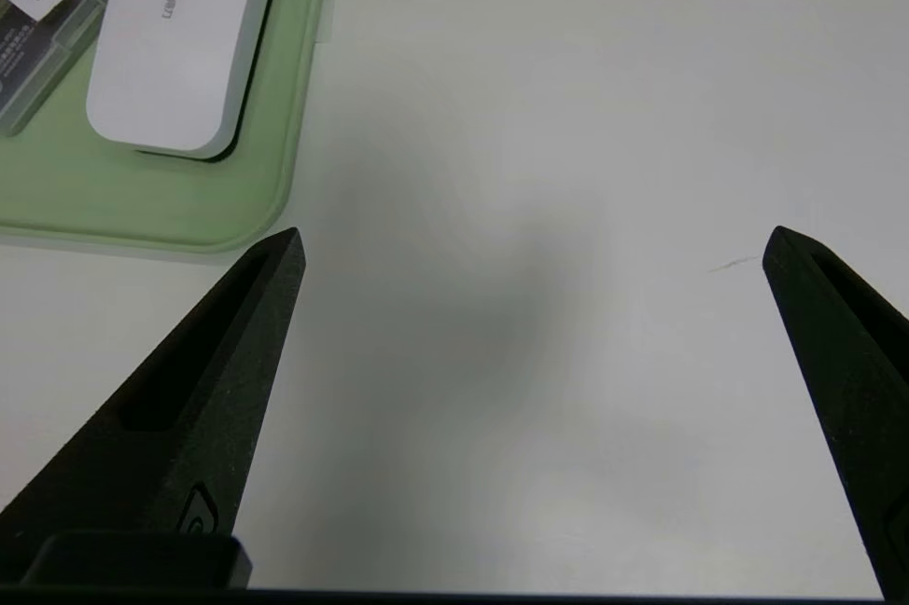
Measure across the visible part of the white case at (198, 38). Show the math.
True size ≈ 6.4 cm
Opposite edges: (105, 14), (256, 53)
Size in the image = √((256 - 105)² + (53 - 14)²) = 156 px
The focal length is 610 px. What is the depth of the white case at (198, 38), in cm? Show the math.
Distance from the camera = focal length × true size / size in the image = 610 × 6.4 / 156 = 25.0 cm
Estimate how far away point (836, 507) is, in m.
0.245
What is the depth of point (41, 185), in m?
0.276
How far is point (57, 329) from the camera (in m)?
0.266
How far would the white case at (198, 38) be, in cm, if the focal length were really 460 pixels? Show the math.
Distance from the camera = focal length × true size / size in the image = 460 × 6.4 / 156 = 18.9 cm
